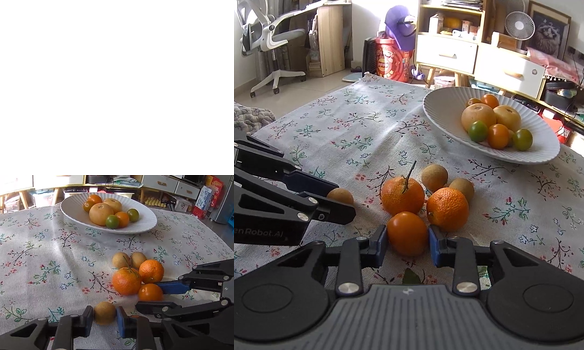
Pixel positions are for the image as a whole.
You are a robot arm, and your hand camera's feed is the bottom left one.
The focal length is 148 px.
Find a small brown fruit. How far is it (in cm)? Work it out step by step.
Position in the image: (105, 312)
Endpoints: (104, 301), (105, 325)
Apparent size = √((105 − 104)² + (325 − 301)²) = 24 px
Actual size ≈ 2.5 cm
Distance = focal length × actual size / apparent size = 148 × 2.5 / 24 = 15.4 cm
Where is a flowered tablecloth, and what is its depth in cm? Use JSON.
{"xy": [33, 263], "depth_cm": 20.0}
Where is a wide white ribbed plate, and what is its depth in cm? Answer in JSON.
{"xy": [77, 208], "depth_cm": 30.0}
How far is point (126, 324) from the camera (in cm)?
9.8
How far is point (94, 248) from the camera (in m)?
0.25
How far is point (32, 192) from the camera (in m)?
0.94
